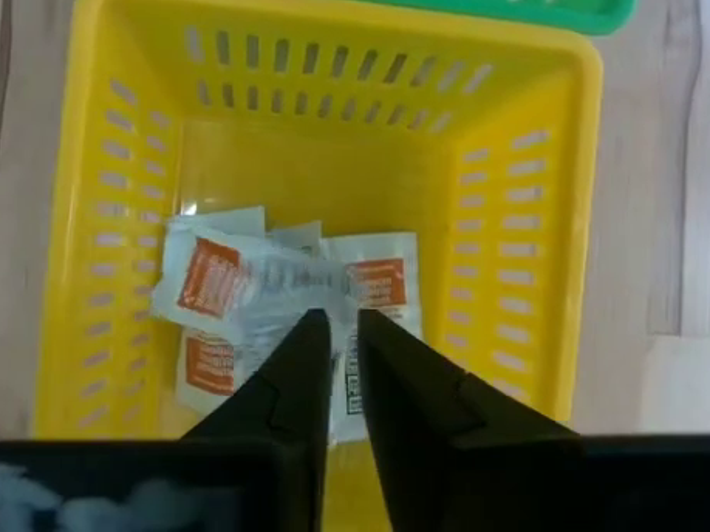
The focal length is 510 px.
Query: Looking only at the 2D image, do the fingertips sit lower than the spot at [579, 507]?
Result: no
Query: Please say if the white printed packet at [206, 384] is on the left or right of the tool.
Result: left
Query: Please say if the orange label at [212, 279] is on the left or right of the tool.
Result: left
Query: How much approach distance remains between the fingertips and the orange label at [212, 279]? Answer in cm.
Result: 3.5 cm
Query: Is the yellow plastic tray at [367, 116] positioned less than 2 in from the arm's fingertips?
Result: no
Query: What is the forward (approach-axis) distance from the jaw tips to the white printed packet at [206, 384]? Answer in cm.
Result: 2.8 cm
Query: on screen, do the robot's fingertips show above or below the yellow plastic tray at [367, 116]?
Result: below
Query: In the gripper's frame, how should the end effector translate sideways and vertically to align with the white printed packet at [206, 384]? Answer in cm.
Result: left: 3.9 cm and down: 3.1 cm
